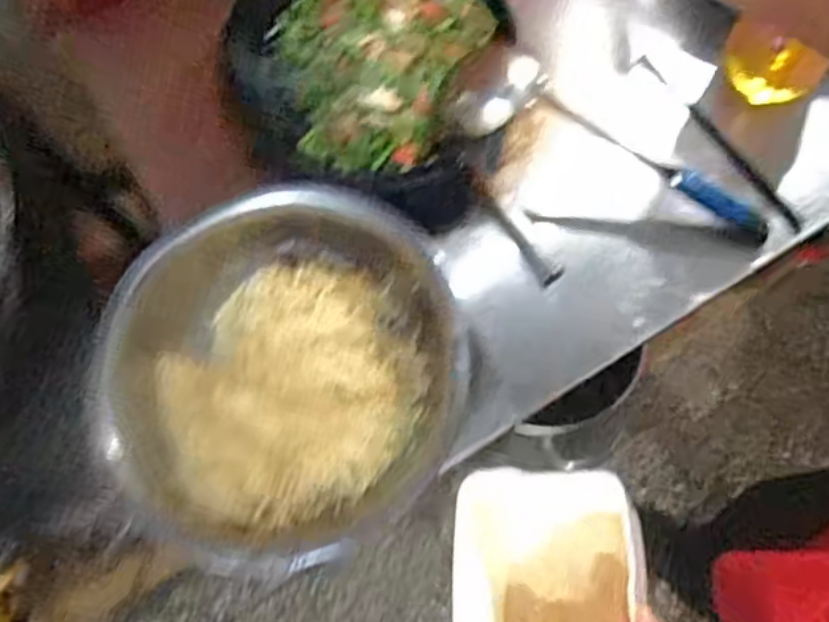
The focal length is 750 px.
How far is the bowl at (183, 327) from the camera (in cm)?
69.4
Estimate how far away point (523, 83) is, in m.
0.760
